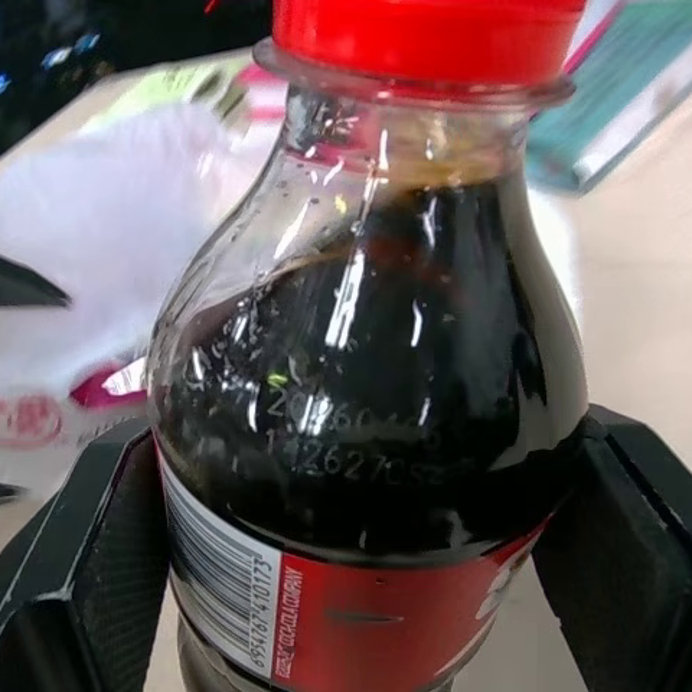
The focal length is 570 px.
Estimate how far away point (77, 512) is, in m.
0.07
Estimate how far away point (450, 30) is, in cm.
5.1
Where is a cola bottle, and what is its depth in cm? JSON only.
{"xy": [329, 534], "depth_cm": 5.9}
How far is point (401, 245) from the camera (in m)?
0.06
